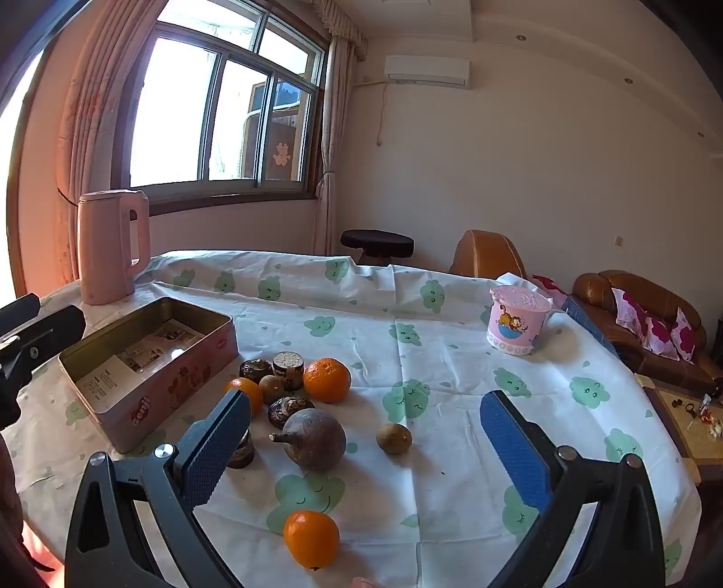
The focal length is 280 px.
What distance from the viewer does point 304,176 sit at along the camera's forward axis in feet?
7.114

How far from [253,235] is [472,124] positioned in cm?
206.7

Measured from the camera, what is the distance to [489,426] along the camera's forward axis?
0.095 meters

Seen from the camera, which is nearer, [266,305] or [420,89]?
[266,305]

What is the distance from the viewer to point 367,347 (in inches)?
14.15

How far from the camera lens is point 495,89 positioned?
1.690 meters

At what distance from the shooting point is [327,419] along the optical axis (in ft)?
0.609

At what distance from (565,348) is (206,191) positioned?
5.668ft

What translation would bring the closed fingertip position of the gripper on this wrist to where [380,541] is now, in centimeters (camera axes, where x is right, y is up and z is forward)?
(0.9, -11.5, 0.7)

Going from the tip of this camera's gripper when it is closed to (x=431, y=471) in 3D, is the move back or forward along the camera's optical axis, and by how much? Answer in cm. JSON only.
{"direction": "forward", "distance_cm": 6.6}

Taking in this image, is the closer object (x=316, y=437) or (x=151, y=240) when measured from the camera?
(x=316, y=437)

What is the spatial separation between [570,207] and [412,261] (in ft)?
5.327

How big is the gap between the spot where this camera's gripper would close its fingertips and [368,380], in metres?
0.173

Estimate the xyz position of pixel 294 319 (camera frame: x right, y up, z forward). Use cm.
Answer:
(-10.6, -1.1, 41.2)

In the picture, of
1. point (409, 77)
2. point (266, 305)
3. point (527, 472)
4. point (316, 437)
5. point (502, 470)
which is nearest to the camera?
point (527, 472)

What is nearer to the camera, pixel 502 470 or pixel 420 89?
pixel 502 470

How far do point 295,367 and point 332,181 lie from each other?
2.335 meters

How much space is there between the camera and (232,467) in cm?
17.3

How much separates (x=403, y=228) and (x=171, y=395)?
8.108 ft

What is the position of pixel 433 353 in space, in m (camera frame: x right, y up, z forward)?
(0.093, -0.057, 0.365)

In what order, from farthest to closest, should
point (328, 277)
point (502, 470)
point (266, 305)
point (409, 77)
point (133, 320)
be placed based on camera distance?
point (409, 77) > point (328, 277) > point (266, 305) > point (133, 320) > point (502, 470)

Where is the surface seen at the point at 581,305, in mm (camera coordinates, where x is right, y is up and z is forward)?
(1681, 44, 1669)

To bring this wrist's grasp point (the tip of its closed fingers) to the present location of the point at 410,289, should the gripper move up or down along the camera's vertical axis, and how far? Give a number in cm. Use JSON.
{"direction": "up", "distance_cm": 7.4}

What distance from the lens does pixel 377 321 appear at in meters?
0.434

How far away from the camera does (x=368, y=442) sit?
221 mm

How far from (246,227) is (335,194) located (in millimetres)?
988

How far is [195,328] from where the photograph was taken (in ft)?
1.091
